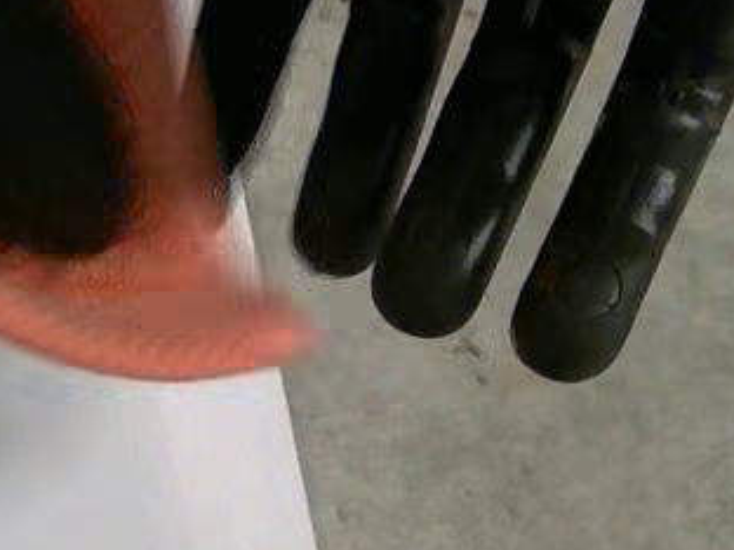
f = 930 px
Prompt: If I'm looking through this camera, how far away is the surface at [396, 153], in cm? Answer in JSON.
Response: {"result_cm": 13.8}

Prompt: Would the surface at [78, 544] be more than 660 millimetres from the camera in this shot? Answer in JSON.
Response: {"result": false}

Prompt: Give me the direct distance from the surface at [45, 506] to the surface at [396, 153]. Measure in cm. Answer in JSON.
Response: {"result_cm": 17.8}

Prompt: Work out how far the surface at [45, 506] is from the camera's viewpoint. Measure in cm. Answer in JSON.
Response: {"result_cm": 26.0}

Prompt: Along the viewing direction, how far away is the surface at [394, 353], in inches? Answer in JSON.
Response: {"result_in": 20.4}

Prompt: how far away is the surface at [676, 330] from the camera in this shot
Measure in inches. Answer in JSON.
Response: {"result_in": 19.3}

